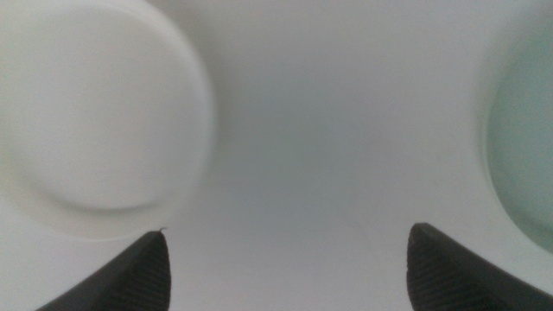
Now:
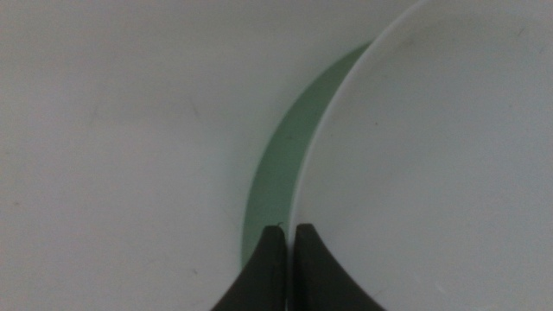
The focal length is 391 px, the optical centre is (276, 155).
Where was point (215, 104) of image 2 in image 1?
[486, 39]
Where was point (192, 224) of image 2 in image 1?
[463, 103]
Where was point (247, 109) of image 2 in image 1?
[504, 43]
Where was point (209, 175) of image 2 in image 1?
[476, 78]
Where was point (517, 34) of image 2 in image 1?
out of view
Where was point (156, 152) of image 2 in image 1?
[450, 61]
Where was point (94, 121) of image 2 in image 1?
[422, 41]
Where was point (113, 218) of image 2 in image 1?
[423, 92]
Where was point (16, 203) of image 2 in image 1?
[382, 77]
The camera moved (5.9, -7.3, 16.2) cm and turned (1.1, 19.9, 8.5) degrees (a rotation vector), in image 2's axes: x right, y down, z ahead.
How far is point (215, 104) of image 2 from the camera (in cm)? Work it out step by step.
Same point in image 1: (486, 39)
Lens distortion: small
Corrected for the turn = (486, 39) rotated by (-1.1, -19.9, -8.5) degrees = (317, 42)
Parallax in x = 317 − 215 = 102 px
Pixels from centre = 317 − 276 = 41 px
Depth = (focal length × move right − pixels from centre × move ahead) / parallax = (391 × 5.9 − 41 × 16.2) / 102 = (2306.9 − 664.2) / 102 = 1642.7 / 102 = 16.1 cm
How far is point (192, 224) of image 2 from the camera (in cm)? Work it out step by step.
Same point in image 1: (463, 103)
Lens distortion: small
Corrected for the turn = (463, 103) rotated by (-1.1, -19.9, -8.5) degrees = (307, 100)
Parallax in y = 100 − 224 = -124 px
Pixels from centre = 100 − 155 = -55 px
Depth = (focal length × move down − pixels from centre × move ahead) / parallax = (391 × (-7.3) − (-55) × 16.2) / (-124) = (-2854.3 − (-891)) / (-124) = -1963.3 / (-124) = 15.8 cm
